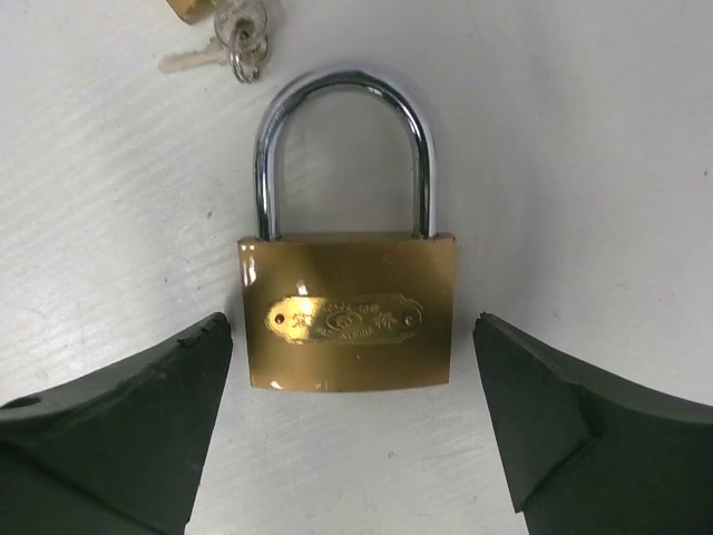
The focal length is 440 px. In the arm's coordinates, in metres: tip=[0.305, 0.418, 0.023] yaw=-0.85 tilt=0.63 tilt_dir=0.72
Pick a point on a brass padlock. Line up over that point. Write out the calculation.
Brass padlock: at (350, 311)
Going straight down, the gripper lands at: (354, 321)
Offset right in the picture: about -0.001 m
Offset up in the picture: about 0.009 m
Picture right, in the arm's axes = (cos(yaw), sin(yaw)) = (cos(-0.85), sin(-0.85)) = (0.660, -0.751)
Picture up, in the arm's axes = (-sin(yaw), cos(yaw)) = (0.751, 0.660)
Move = offset right * picture right + offset up * picture up = -0.001 * (0.660, -0.751) + 0.009 * (0.751, 0.660) = (0.006, 0.007) m
Goal = tip + move = (0.305, 0.418) + (0.006, 0.007) = (0.311, 0.425) m
Distance to move = sqrt(0.006^2 + 0.007^2) = 0.009 m
Lined up before moving (within 0.02 m)? 0.009 < 0.02, so yes
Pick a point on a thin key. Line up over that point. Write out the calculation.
Thin key: at (216, 55)
Going straight down, the gripper lands at: (354, 321)
Offset right in the picture: about -0.041 m
Offset up in the picture: about 0.084 m
Picture right, in the arm's axes = (cos(yaw), sin(yaw)) = (cos(-0.85), sin(-0.85)) = (0.660, -0.751)
Picture up, in the arm's axes = (-sin(yaw), cos(yaw)) = (0.751, 0.660)
Move = offset right * picture right + offset up * picture up = -0.041 * (0.660, -0.751) + 0.084 * (0.751, 0.660) = (0.036, 0.086) m
Goal = tip + move = (0.305, 0.418) + (0.036, 0.086) = (0.341, 0.504) m
Distance to move = sqrt(0.036^2 + 0.086^2) = 0.093 m
Lined up before moving (within 0.02 m)? 0.093 >= 0.02, so no
